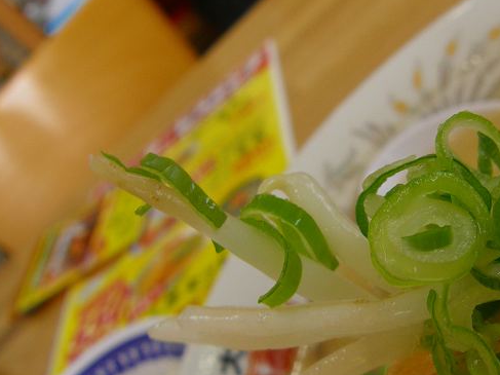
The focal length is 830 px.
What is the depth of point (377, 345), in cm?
12.4
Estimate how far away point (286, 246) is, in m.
0.121
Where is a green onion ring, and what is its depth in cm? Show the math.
Location: (418, 219)
Edges: (376, 266), (477, 194)
Size in pixels = √((477 - 376)² + (266 - 194)²) = 124 px
Real size ≈ 1.6 cm
Depth = focal length × real size / size in pixels = 830 × 1.6 / 124 = 10.7 cm
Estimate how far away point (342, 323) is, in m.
0.119
